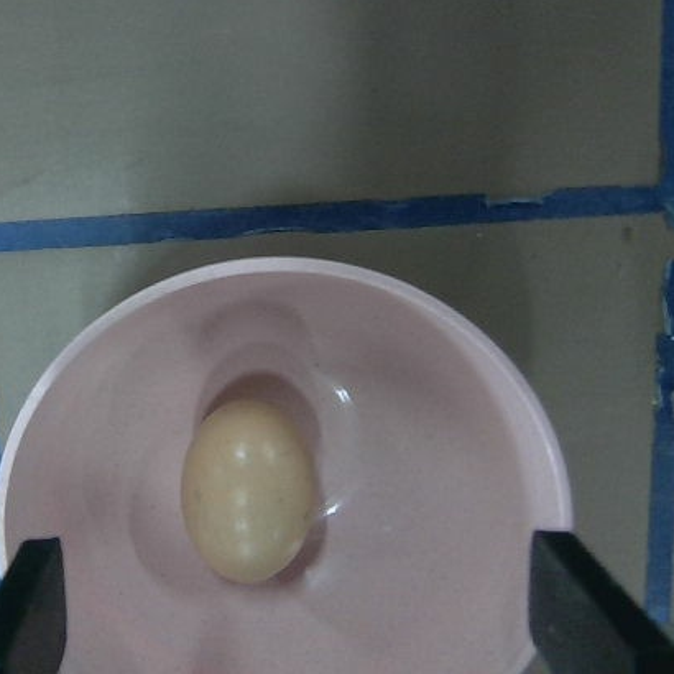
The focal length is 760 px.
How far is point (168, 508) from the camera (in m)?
0.26
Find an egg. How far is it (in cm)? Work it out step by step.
Location: (247, 485)
Edge pixels: (249, 401), (249, 582)
Size in the image = 582 - 401 = 181 px
Physical size ~ 5.5 cm
Distance = focal length * physical size / size in the image = 760 * 5.5 / 181 = 23.1 cm
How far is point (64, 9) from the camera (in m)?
0.24
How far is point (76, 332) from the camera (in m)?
0.26
